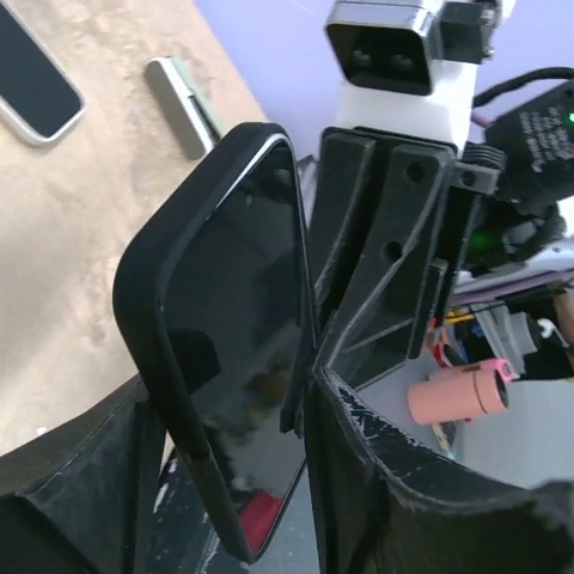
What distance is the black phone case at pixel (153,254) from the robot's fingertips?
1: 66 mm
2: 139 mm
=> 1
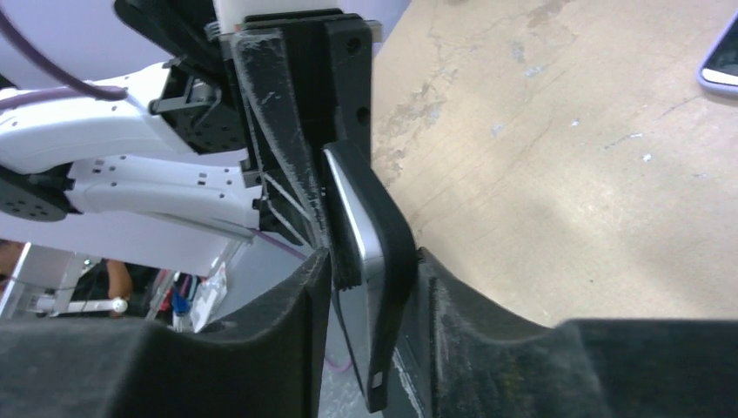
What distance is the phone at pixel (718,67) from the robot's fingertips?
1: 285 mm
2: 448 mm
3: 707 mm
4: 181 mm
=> 1
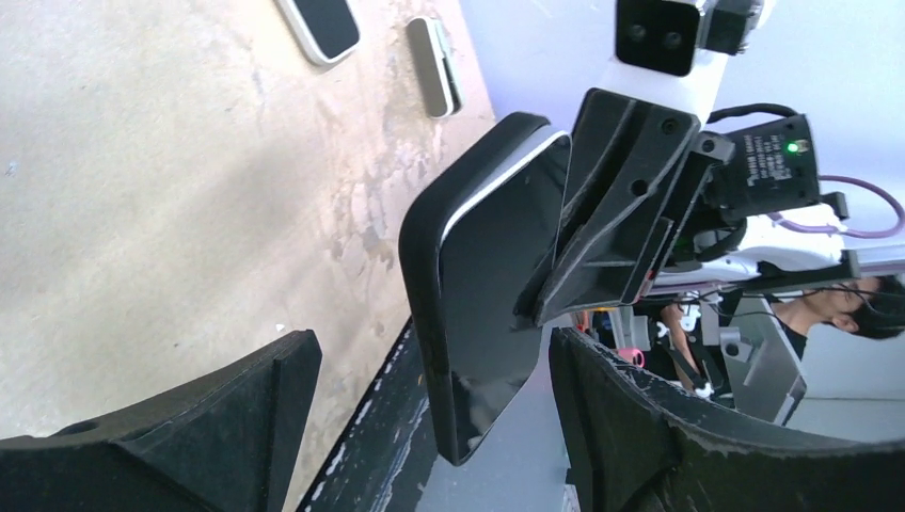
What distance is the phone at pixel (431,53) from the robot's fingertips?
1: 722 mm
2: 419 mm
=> 2
